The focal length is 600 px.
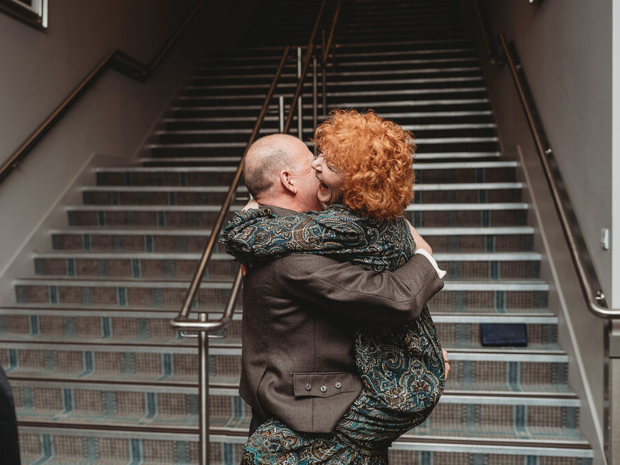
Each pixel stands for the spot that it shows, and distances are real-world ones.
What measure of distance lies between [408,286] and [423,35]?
22.9 feet

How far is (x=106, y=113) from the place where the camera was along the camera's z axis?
200 inches

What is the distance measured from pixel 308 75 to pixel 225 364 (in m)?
3.60

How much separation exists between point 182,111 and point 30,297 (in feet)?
10.0

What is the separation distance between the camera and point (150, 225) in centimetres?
452

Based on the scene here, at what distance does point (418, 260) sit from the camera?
3.82 ft

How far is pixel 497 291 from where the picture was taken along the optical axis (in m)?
3.55

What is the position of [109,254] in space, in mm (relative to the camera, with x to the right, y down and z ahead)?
(-1369, 149, 4109)

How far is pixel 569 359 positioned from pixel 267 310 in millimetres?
2420

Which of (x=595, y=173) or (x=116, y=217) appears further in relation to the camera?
(x=116, y=217)

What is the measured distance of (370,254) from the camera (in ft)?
3.69

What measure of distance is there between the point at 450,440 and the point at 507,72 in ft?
9.98

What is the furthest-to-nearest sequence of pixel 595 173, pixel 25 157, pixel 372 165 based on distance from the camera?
pixel 25 157
pixel 595 173
pixel 372 165

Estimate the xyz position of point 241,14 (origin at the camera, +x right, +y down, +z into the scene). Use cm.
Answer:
(-97, -312, 863)

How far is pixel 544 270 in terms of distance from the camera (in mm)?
3601

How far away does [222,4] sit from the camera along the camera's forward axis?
26.2 feet

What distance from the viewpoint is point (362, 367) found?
115 centimetres

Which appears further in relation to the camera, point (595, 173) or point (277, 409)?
point (595, 173)

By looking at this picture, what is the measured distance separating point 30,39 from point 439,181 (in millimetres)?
3076

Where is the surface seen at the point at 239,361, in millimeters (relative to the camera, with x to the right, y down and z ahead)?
(-386, 702, 3293)

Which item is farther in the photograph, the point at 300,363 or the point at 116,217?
the point at 116,217

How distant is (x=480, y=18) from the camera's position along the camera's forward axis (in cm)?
534

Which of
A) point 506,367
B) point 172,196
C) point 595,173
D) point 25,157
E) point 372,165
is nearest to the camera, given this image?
point 372,165
